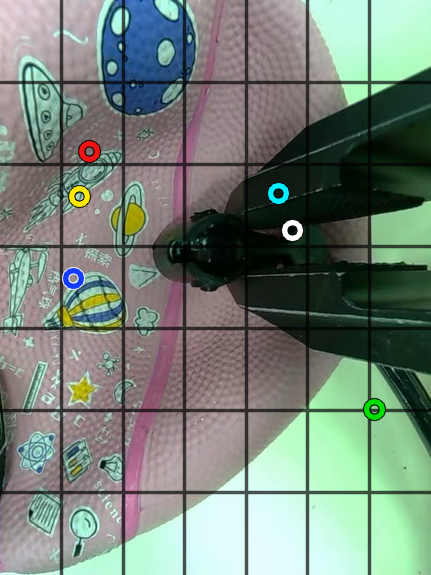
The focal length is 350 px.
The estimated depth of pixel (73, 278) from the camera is 9.9cm.
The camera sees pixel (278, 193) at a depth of 7.0cm.
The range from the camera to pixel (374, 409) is 14.3cm.
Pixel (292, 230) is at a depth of 8.6cm.
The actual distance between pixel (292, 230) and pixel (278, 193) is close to 1.8cm.
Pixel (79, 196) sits 9.2cm from the camera.
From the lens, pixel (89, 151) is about 8.0cm away.
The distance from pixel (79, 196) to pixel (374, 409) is 13.4cm.
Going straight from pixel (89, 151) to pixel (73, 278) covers 3.6cm.
